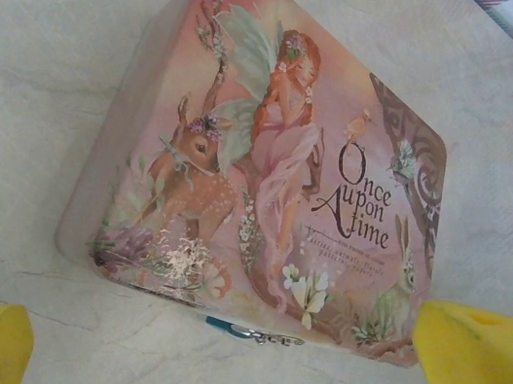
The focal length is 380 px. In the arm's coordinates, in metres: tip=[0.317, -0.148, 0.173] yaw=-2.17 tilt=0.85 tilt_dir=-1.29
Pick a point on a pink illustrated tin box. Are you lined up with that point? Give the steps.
Pink illustrated tin box: pixel (259, 187)
Spot straight below the gripper: (60, 275)
Gap right in the image: about 0.071 m
Gap up in the image: about 0.046 m
Image right, in the arm's axes = (cos(yaw), sin(yaw)) = (cos(-2.17), sin(-2.17)) = (-0.564, -0.826)
Image up, in the arm's axes = (-sin(yaw), cos(yaw)) = (0.826, -0.564)
Move = gap right * image right + gap up * image up = 0.071 * (-0.564, -0.826) + 0.046 * (0.826, -0.564) = (-0.002, -0.085) m
Target = tip + move = (0.317, -0.148) + (-0.002, -0.085) = (0.315, -0.233) m
Distance to move = sqrt((-0.002)^2 + (-0.085)^2) = 0.085 m
Lined up (within 0.02 m)? 0.085 >= 0.02, so no
